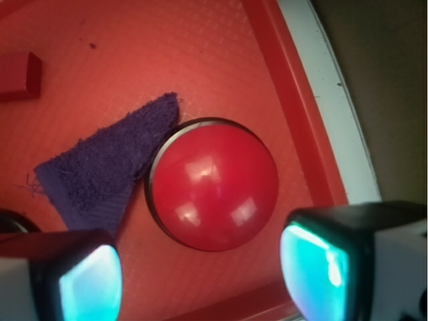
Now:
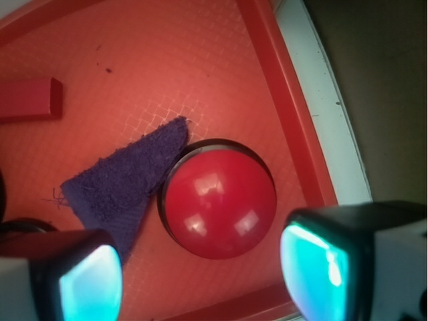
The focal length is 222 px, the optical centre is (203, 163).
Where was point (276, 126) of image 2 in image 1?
[275, 107]
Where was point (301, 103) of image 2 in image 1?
[303, 79]
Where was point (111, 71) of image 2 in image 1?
[95, 46]
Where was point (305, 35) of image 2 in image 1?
[304, 14]
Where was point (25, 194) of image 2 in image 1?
out of view
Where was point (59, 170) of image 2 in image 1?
[35, 154]
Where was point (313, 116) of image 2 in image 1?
[315, 96]
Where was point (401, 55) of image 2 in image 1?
[406, 26]
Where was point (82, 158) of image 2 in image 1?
[61, 141]
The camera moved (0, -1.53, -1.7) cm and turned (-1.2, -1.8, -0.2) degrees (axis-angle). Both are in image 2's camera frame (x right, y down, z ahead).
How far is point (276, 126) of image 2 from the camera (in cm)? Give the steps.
In image 1: (275, 107)
Lens distortion: small
With the camera's turn undone = (275, 107) rotated by (1.2, 1.8, 0.2) degrees = (283, 102)
Shift in y = 102 − 126 = -24 px
Pixels from centre = 102 − 163 = -61 px
Depth = (focal length × move down − pixels from centre × move ahead) ÷ shift = (222 × (-1.53) − (-61) × (-1.7)) ÷ (-24) = (-339.66 − 103.7) ÷ (-24) = -443.36 ÷ (-24) = 18.5 cm
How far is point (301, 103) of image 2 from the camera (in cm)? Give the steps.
In image 1: (303, 79)
Lens distortion: small
With the camera's turn undone = (303, 79) rotated by (1.2, 1.8, 0.2) degrees = (313, 73)
Shift in y = 73 − 103 = -30 px
Pixels from centre = 73 − 163 = -90 px
Depth = (focal length × move down − pixels from centre × move ahead) ÷ shift = (222 × (-1.53) − (-90) × (-1.7)) ÷ (-30) = (-339.66 − 153) ÷ (-30) = -492.66 ÷ (-30) = 16.4 cm
